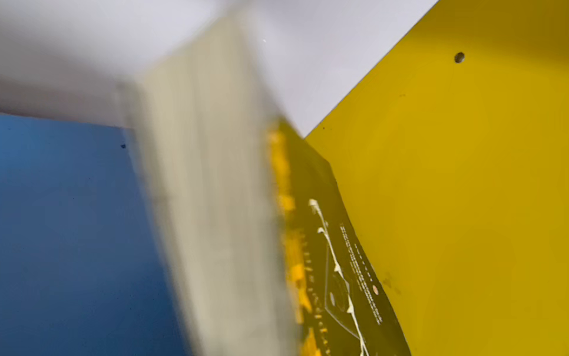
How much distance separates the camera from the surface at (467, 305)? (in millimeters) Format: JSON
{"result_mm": 232}
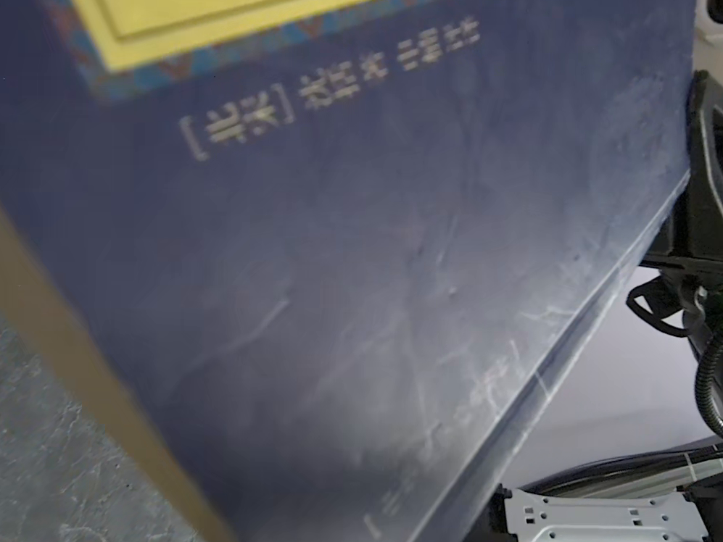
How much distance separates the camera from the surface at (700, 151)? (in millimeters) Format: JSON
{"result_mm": 164}
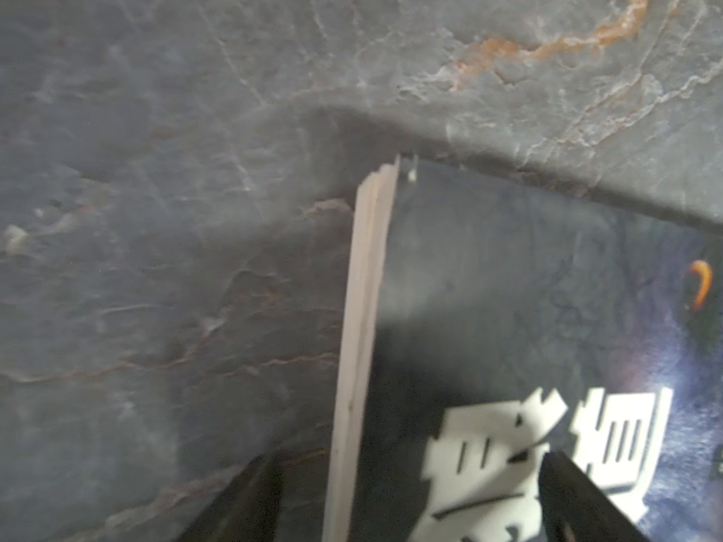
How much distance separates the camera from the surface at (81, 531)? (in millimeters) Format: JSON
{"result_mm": 95}
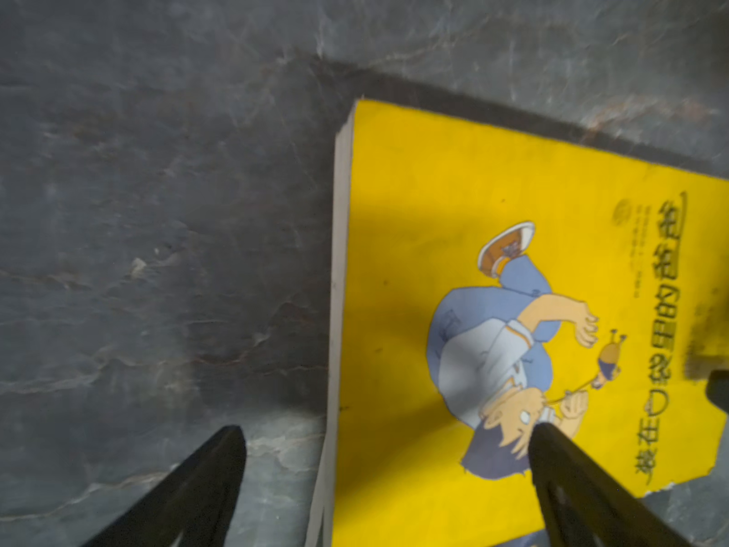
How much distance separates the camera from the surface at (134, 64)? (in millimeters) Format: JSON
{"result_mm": 95}
